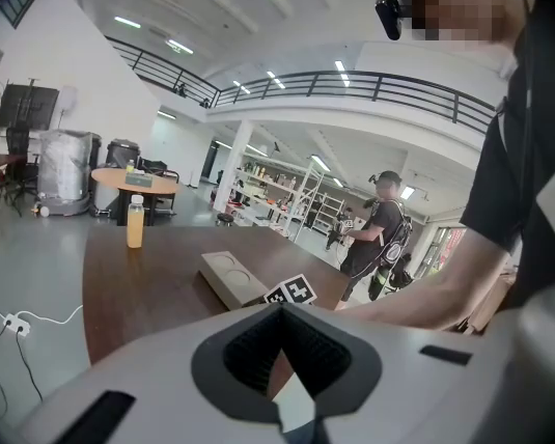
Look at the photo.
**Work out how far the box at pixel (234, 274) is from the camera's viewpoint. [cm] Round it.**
49 cm

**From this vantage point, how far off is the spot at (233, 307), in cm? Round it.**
40 cm

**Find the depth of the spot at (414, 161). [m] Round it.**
2.25 m

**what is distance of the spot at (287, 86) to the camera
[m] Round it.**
2.91 m

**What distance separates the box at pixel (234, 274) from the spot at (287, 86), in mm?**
4058 mm

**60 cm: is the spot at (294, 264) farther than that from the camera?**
Yes

